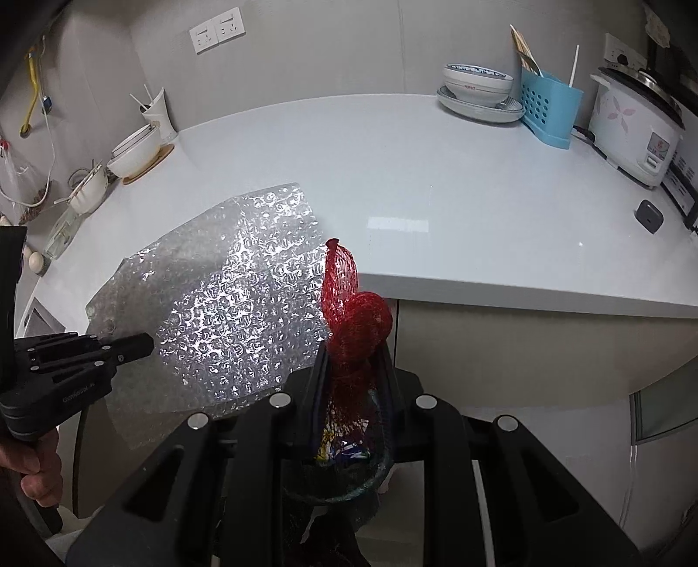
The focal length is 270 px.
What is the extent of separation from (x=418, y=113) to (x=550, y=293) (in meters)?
0.421

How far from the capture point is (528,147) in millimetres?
352

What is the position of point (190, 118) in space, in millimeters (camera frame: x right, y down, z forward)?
(-530, -532, 619)

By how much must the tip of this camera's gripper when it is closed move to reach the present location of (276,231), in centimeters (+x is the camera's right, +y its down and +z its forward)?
(-6.4, -7.8, 7.4)

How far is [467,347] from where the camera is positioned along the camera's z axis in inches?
14.33

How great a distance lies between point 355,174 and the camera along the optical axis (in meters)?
0.321

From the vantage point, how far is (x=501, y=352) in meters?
0.355

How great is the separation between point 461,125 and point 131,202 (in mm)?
690

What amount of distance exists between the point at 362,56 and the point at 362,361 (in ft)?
2.152

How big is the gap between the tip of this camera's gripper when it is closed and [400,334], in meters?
0.247

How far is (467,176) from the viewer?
0.301 metres

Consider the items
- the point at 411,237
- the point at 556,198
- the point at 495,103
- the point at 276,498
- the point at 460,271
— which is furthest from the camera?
the point at 495,103

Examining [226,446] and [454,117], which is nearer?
[226,446]

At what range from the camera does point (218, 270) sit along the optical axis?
19.3 centimetres

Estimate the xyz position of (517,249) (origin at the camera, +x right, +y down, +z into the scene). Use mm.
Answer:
(158, -34, 228)

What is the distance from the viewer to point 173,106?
57.2 centimetres

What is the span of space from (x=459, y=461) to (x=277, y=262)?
176 mm

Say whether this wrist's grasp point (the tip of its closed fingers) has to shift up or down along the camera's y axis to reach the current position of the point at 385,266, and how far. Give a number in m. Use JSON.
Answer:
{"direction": "up", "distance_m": 0.052}

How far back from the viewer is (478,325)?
306 mm

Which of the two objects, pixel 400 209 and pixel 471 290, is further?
pixel 400 209

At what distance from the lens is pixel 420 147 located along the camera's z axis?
352mm

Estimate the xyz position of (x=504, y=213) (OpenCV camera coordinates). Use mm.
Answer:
(164, -78, 258)

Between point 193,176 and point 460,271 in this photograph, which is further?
point 193,176

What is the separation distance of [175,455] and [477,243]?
264mm

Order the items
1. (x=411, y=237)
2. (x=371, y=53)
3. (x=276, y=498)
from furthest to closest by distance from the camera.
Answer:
(x=371, y=53), (x=411, y=237), (x=276, y=498)

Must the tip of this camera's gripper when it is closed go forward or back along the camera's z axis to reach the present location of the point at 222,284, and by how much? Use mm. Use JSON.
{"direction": "forward", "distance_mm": 61}

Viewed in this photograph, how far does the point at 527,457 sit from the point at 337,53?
717 mm
